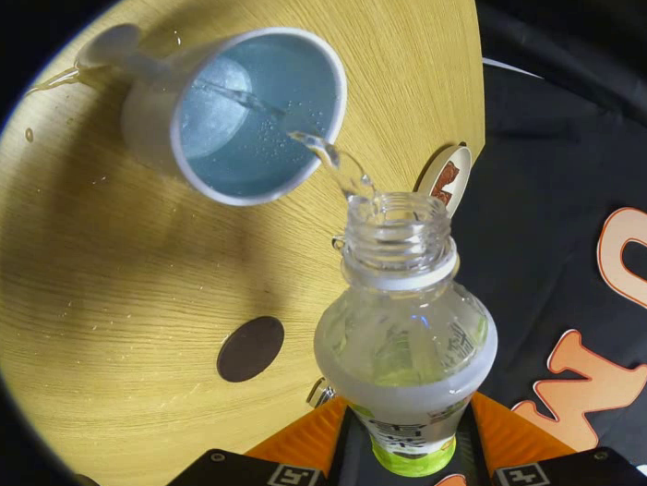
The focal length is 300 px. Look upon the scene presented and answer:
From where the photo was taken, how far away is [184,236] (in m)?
0.224

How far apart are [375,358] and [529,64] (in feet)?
3.272

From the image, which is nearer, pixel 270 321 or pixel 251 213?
pixel 251 213

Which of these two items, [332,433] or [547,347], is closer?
[332,433]

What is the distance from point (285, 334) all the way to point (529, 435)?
1.176ft

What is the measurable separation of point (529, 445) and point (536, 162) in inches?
30.99

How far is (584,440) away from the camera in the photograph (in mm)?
326

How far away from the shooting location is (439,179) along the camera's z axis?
19.31 inches

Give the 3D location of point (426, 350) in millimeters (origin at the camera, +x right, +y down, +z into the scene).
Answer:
(28, 35, 77)

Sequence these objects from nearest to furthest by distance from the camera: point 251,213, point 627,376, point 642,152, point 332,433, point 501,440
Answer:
point 501,440 < point 332,433 < point 251,213 < point 627,376 < point 642,152

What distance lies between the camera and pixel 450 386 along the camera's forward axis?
2.84 inches

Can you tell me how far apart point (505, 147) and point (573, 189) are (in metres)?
0.226

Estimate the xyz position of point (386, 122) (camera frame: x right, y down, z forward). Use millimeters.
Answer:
(66, -170, 338)

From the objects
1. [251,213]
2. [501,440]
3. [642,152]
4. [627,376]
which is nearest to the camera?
[501,440]

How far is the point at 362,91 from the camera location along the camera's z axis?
28.1 cm

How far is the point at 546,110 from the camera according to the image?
2.021ft

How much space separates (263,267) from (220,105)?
7.59 inches

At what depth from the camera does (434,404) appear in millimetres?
73

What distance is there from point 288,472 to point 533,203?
2.425ft

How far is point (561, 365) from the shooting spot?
16.80 inches

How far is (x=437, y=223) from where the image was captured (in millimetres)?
72

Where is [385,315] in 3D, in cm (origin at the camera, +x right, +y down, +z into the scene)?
(1.7, 2.4, 8.3)

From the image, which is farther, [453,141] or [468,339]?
[453,141]
